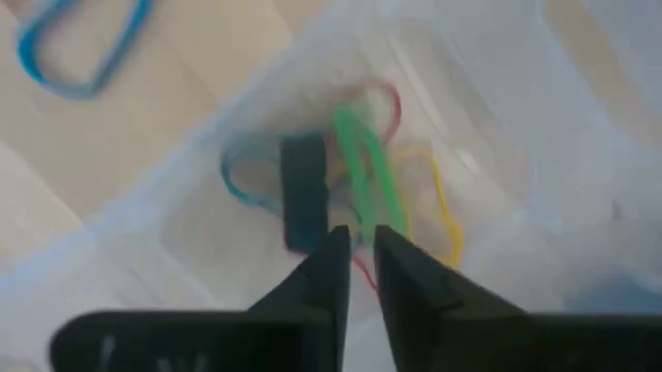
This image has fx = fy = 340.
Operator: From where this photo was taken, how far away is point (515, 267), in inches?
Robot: Roughly 6.9in.
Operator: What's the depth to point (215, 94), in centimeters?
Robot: The camera is 15.2cm from point (215, 94).
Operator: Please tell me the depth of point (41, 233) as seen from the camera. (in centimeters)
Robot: I'd say 16.9cm.
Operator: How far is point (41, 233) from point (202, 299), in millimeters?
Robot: Around 87mm, point to point.
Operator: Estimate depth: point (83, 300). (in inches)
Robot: About 7.0in from the camera.
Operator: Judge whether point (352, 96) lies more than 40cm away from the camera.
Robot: No
